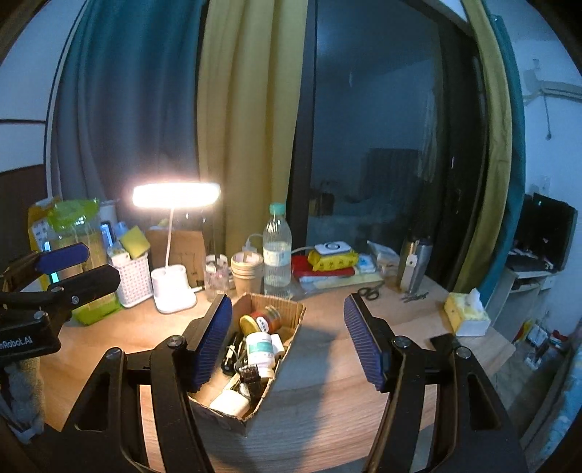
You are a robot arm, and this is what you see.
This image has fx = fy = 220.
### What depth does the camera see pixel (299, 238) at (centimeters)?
Roughly 76.8 centimeters.

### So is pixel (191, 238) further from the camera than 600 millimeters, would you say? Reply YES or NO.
NO.

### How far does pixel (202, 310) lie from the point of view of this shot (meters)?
Roughly 0.472 meters.

